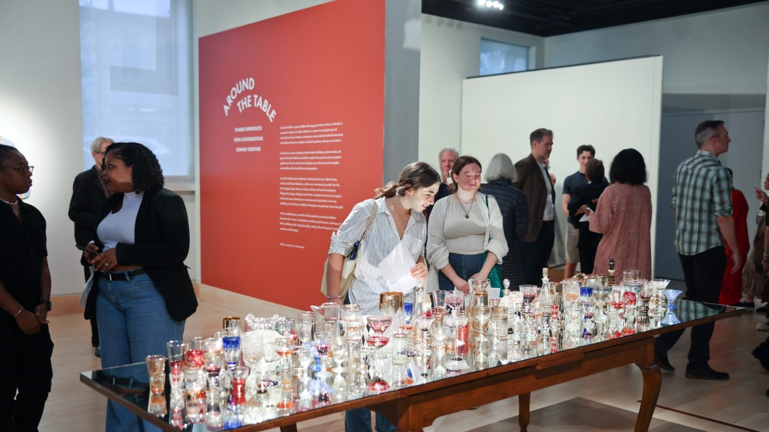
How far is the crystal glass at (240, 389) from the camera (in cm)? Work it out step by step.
Opposite edges: (241, 366), (237, 405)
True size ≈ 11.0 cm
Size in pixels = √((241 − 237)² + (405 − 366)²) = 39 px
Focal length ≈ 680 px
Distance from the camera = focal length × true size ÷ size in pixels = 680 × 11.0 ÷ 39 = 191.8 cm
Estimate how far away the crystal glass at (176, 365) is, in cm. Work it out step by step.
Opposite edges: (176, 340), (176, 388)
True size ≈ 13.7 cm
Size in pixels = 388 − 340 = 48 px
Distance from the camera = focal length × true size ÷ size in pixels = 680 × 13.7 ÷ 48 = 194.1 cm
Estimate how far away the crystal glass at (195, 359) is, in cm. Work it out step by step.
Opposite edges: (193, 337), (193, 381)
True size ≈ 12.4 cm
Size in pixels = 381 − 337 = 44 px
Distance from the camera = focal length × true size ÷ size in pixels = 680 × 12.4 ÷ 44 = 191.6 cm
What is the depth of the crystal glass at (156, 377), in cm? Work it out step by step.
Opposite edges: (155, 354), (155, 394)
True size ≈ 11.1 cm
Size in pixels = 394 − 354 = 40 px
Distance from the camera = focal length × true size ÷ size in pixels = 680 × 11.1 ÷ 40 = 188.7 cm
